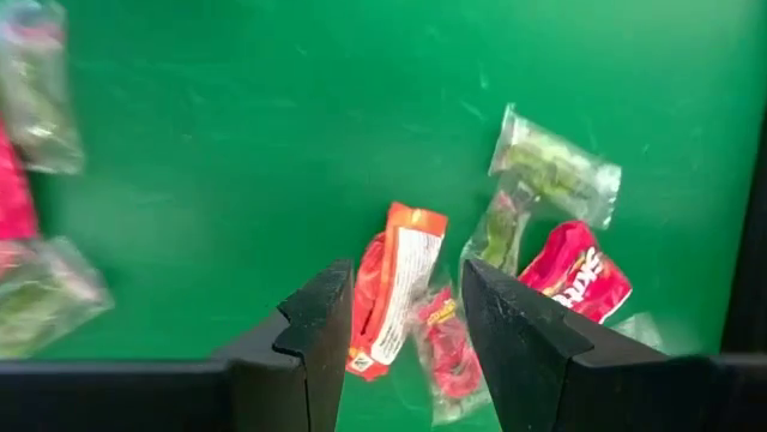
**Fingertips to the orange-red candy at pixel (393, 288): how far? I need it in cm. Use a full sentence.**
The gap from the gripper tips to the orange-red candy at pixel (393, 288) is around 7.9 cm.

